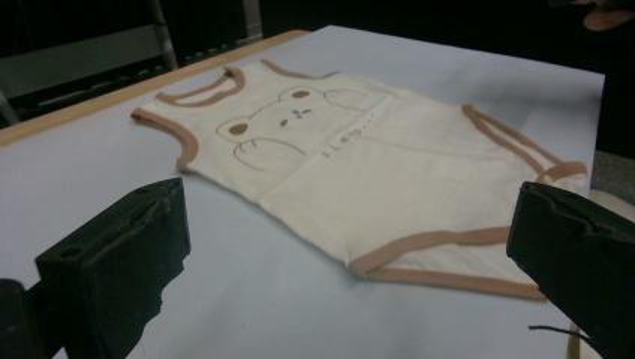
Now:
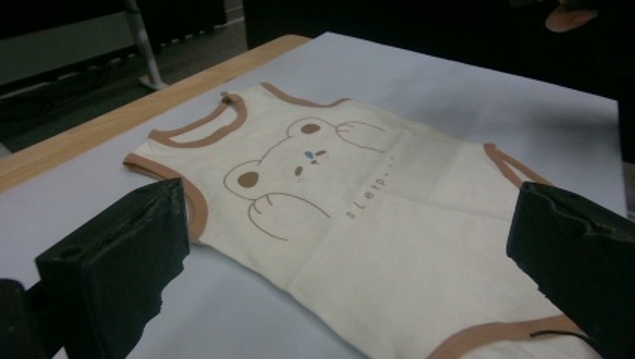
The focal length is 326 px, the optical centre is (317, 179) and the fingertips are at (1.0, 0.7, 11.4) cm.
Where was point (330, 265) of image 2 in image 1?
[299, 187]
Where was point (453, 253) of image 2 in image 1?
[415, 181]
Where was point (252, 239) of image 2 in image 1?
[233, 168]
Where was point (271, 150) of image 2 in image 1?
[262, 109]
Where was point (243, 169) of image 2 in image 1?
[234, 122]
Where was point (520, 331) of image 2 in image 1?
[467, 237]
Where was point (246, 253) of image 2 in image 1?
[227, 177]
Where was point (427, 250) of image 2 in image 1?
[391, 179]
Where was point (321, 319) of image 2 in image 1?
[284, 223]
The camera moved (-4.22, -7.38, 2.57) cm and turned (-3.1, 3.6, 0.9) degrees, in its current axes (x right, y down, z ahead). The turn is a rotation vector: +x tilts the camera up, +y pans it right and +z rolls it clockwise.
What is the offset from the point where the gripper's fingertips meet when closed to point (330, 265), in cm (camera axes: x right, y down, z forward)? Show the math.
Match in image 1: (299, 187)
Lens distortion: small
Without the rotation = (299, 187) rotated by (3.1, -3.6, -0.9) degrees = (278, 170)
Shift in y = 170 − 265 = -95 px
Pixels from centre = 170 − 179 = -9 px
Depth = (focal length × move down − pixels from centre × move ahead) ÷ shift = (326 × (-7.38) − (-9) × 2.57) ÷ (-95) = (-2405.88 − (-23.13)) ÷ (-95) = -2382.75 ÷ (-95) = 25.1 cm
Right of the camera = (x − centre x) × depth ÷ focal length = (330 − 317) × 25.1 ÷ 326 = 1.0 cm
Down from the camera = (y − centre y) × depth ÷ focal length = (265 − 179) × 25.1 ÷ 326 = 6.6 cm
From the fingertips = (right, down, depth) − fingertips = (1.0, 6.6, 25.1) − (1.0, 0.7, 11.4) = (0.0, 5.9, 13.7) cm
If I closed now, would that point be between the fingertips? no
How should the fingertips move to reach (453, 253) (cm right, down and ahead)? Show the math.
Match in image 1: (415, 181)
Lens distortion: small
Without the rotation = (415, 181) rotated by (3.1, -3.6, -0.9) degrees = (393, 162)
Shift in y = 162 − 253 = -91 px
Pixels from centre = 162 − 179 = -17 px
Depth = (focal length × move down − pixels from centre × move ahead) ÷ shift = (326 × (-7.38) − (-17) × 2.57) ÷ (-91) = (-2405.88 − (-43.69)) ÷ (-91) = -2362.19 ÷ (-91) = 26.0 cm
Right of the camera = (x − centre x) × depth ÷ focal length = (453 − 317) × 26.0 ÷ 326 = 10.8 cm
Down from the camera = (y − centre y) × depth ÷ focal length = (253 − 179) × 26.0 ÷ 326 = 5.9 cm
From the fingertips = (right, down, depth) − fingertips = (10.8, 5.9, 26.0) − (1.0, 0.7, 11.4) = (9.8, 5.2, 14.6) cm
If I closed now, would that point be between the fingertips? no
